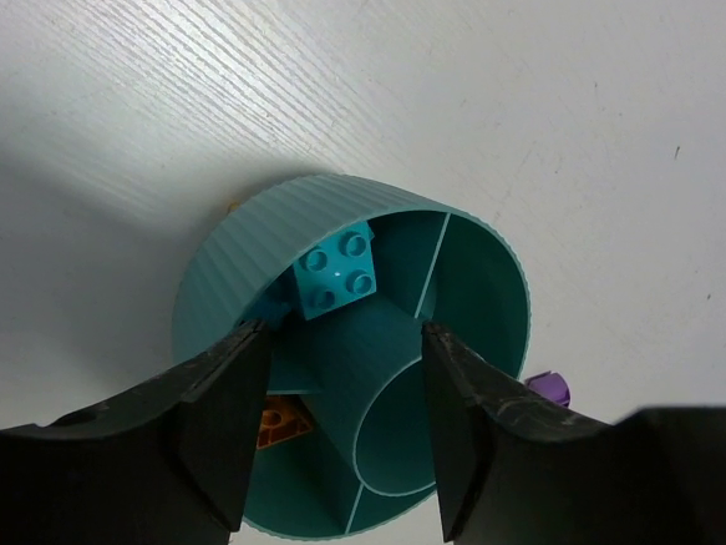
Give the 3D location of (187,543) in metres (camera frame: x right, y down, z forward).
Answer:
(-0.030, 0.046, 0.083)

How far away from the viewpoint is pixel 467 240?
0.690 feet

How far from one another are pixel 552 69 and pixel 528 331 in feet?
0.582

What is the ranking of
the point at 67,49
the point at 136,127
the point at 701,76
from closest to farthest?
1. the point at 67,49
2. the point at 136,127
3. the point at 701,76

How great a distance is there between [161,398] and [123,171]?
0.505 feet

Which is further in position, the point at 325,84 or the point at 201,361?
the point at 325,84

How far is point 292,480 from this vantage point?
0.227 m

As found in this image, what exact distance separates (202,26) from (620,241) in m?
0.351

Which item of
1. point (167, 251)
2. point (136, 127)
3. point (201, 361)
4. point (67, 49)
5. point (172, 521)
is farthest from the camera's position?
point (167, 251)

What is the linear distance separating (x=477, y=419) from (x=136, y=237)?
0.190m

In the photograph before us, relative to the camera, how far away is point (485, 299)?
23.4 cm

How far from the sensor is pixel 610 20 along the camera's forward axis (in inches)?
12.29

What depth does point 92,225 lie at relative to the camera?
0.208m

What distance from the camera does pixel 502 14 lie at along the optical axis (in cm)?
27.1

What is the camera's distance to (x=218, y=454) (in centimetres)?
9.8

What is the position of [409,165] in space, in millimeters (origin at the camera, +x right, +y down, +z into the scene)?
(26, -60, 276)

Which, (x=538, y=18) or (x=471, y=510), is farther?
(x=538, y=18)

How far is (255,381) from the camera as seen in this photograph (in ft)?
0.427

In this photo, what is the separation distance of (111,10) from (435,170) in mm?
175

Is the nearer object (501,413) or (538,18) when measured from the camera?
(501,413)

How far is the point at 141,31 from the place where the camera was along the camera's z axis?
0.634 feet

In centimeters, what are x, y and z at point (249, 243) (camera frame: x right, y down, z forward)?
(-4.0, -1.0, 17.4)

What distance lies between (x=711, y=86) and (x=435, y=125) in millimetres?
272
